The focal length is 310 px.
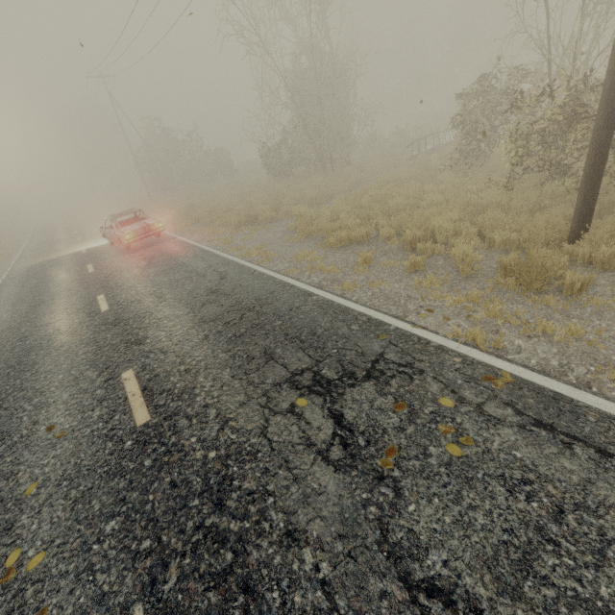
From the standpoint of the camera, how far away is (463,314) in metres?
4.84

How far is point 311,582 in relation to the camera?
219 centimetres

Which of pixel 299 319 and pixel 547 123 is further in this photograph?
pixel 547 123

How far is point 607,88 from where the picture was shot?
489cm

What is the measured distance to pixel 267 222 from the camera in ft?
42.4

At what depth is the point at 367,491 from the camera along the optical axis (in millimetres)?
2646

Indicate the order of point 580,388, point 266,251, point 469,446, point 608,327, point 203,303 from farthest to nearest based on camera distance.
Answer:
1. point 266,251
2. point 203,303
3. point 608,327
4. point 580,388
5. point 469,446

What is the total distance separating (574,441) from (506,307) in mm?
2507

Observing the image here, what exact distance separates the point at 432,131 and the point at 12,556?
2757 cm

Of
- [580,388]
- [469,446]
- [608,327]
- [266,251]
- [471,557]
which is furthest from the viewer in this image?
[266,251]

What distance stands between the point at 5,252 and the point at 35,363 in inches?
1004

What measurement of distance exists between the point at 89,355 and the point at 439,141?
2417cm

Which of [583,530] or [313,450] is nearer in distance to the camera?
[583,530]

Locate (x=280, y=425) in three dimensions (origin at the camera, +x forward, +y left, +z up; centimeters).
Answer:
(346, 31, -132)

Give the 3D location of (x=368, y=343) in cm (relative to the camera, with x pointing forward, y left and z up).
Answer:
(444, -88, -52)

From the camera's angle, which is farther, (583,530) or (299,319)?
(299,319)

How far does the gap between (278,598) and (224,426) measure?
1776mm

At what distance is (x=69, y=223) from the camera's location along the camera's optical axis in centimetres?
3028

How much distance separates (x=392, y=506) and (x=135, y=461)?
2.81m

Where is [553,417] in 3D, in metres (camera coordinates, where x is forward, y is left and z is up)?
(2.92, -2.33, -1.04)

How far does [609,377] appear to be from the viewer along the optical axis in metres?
3.27
